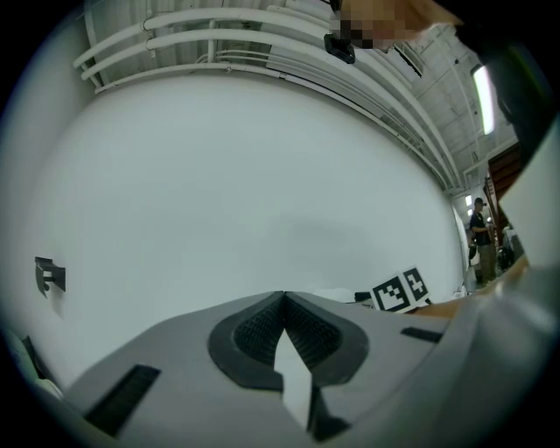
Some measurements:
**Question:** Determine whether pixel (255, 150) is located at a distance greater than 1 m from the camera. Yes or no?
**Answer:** No.

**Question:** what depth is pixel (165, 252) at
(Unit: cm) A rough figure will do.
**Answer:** It's 29 cm away.

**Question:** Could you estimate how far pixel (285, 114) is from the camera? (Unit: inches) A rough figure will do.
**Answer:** Around 23 in.

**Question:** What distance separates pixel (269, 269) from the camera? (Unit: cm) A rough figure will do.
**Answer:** It's roughly 36 cm from the lens.

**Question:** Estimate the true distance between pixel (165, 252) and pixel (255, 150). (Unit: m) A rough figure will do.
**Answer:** Roughly 0.45 m in a straight line.

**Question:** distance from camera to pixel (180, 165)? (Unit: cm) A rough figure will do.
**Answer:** Pixel (180, 165) sits about 36 cm away.

